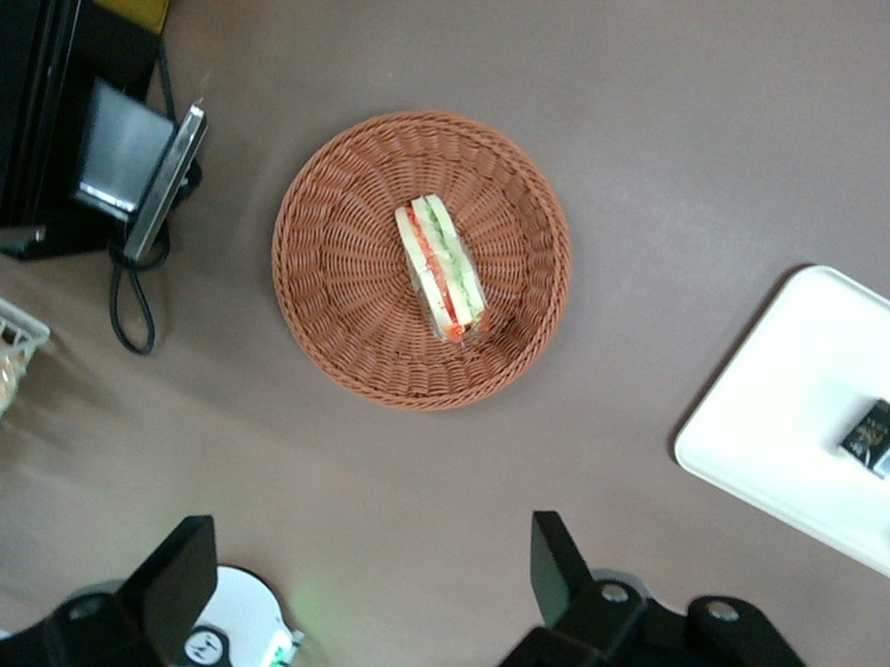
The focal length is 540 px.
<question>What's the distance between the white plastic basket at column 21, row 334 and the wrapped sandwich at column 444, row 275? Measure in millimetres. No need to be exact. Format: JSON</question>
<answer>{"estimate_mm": 495}</answer>
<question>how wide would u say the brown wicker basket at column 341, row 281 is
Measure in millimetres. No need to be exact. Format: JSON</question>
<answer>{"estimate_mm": 291}</answer>
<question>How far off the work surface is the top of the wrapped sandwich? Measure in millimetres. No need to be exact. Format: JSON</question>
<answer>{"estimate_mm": 126}</answer>
